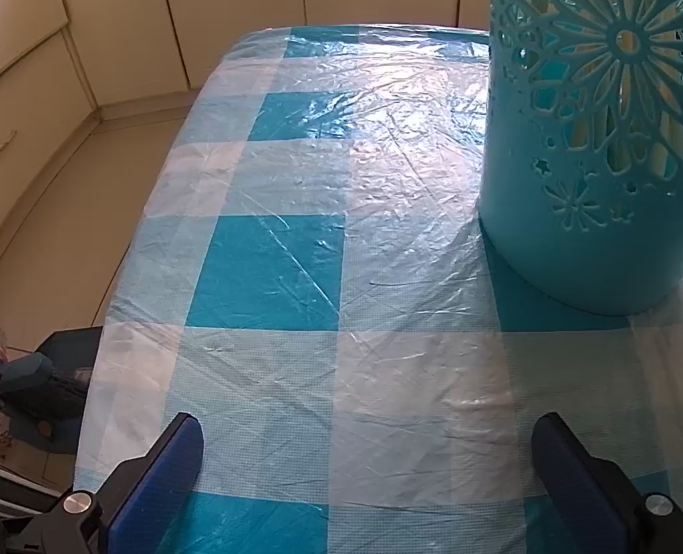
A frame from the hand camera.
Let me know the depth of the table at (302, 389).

Maybe 0.123 m.

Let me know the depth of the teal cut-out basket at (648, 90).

Maybe 0.066 m.

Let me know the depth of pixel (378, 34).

Maybe 0.291 m.

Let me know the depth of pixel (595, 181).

Maybe 0.095 m.

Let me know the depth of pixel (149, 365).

Maybe 0.130 m.

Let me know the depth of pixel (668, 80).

Maybe 0.060 m.

